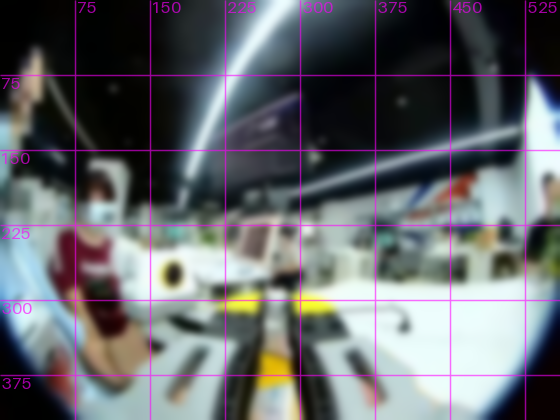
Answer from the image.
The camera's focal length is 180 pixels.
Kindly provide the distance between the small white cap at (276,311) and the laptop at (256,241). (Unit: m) 0.688 meters
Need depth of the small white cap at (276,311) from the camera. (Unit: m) 0.109 meters
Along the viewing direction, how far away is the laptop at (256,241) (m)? 0.787 meters
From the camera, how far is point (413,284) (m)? 0.735 meters
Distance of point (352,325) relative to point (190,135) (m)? 3.426 meters
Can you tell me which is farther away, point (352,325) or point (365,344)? point (352,325)
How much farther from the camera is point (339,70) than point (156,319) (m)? 1.566 meters
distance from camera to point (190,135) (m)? 2.844 meters
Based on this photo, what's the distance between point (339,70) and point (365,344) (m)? 2.485 meters
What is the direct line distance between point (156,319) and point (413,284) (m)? 1.087 meters
